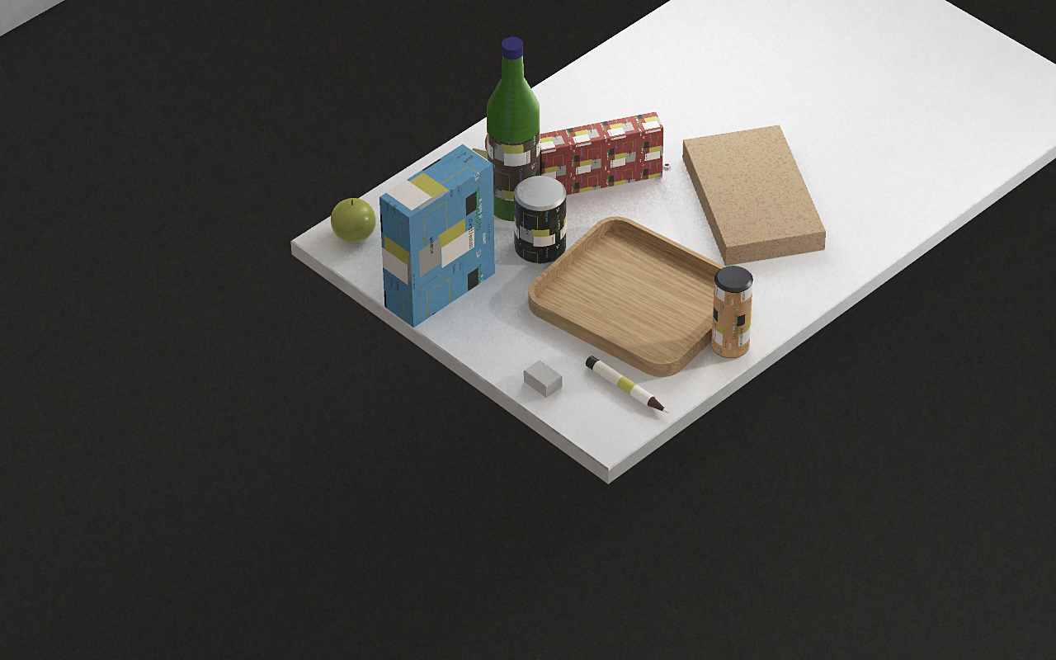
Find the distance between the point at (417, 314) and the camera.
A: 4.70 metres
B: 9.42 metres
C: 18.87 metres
A
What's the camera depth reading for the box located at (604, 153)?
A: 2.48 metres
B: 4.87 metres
B
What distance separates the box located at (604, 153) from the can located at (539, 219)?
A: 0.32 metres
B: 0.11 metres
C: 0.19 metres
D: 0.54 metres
C
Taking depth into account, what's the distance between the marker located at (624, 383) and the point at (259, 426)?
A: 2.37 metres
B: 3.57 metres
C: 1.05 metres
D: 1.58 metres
C
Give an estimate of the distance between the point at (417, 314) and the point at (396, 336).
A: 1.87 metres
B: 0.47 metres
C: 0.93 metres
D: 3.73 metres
C
